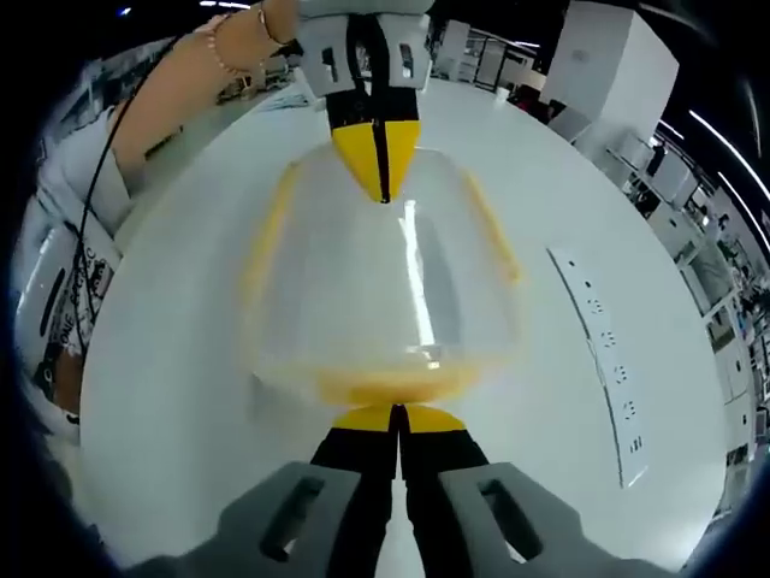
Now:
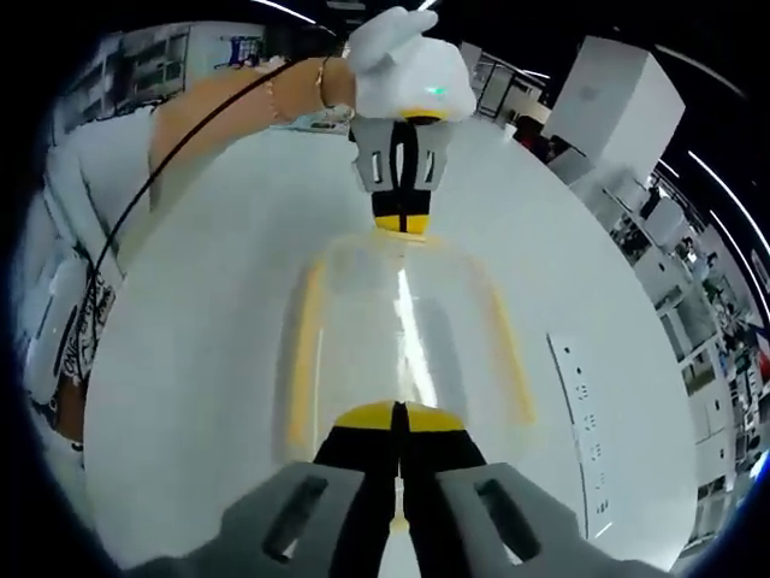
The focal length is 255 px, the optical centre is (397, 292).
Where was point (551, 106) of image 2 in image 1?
[546, 72]
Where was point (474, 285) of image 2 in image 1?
[463, 203]
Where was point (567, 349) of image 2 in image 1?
[571, 263]
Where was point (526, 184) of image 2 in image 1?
[519, 134]
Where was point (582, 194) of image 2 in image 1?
[587, 153]
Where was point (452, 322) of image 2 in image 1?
[440, 230]
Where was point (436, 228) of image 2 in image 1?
[423, 162]
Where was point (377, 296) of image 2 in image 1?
[362, 212]
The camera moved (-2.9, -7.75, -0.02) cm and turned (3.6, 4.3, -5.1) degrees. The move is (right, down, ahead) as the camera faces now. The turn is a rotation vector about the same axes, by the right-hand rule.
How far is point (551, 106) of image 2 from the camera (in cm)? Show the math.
Match in image 1: (546, 72)
Lens distortion: too large to triangulate
Depth: about 210.7 cm
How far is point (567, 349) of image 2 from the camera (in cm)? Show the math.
Match in image 1: (571, 263)
Lens distortion: too large to triangulate
Depth: about 28.3 cm
